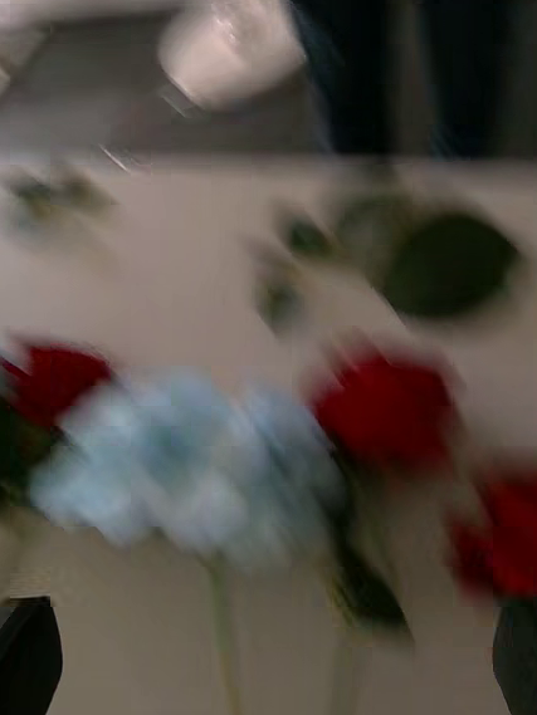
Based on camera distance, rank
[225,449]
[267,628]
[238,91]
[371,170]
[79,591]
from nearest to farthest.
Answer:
[225,449] → [267,628] → [79,591] → [371,170] → [238,91]

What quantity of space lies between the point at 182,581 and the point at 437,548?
0.157 m

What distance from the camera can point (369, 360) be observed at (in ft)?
0.856

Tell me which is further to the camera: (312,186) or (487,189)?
(312,186)

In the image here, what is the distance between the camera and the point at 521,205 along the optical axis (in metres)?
0.349

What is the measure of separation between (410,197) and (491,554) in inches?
10.16

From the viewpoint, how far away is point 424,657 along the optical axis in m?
0.254

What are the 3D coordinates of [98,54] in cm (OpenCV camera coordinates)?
(-72.4, -129.3, 210.7)

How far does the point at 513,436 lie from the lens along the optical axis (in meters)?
0.286

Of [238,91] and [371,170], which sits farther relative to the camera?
[238,91]

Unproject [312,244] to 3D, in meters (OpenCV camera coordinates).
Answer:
(0.034, -0.089, 0.389)

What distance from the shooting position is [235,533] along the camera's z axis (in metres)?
0.224

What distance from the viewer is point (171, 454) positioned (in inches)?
9.12

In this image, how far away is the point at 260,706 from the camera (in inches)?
10.52

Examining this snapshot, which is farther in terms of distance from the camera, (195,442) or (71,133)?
(71,133)

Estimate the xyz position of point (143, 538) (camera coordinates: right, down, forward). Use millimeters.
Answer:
(-84, 123, 330)

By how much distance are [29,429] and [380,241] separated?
295 mm

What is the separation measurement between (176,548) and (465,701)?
18.3 cm

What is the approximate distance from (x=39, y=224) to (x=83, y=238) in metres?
0.069

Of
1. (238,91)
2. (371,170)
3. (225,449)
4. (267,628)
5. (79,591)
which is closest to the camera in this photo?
(225,449)

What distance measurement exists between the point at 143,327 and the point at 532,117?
4.315 ft

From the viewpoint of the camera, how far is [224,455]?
22.9cm

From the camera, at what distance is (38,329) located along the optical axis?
0.446 metres
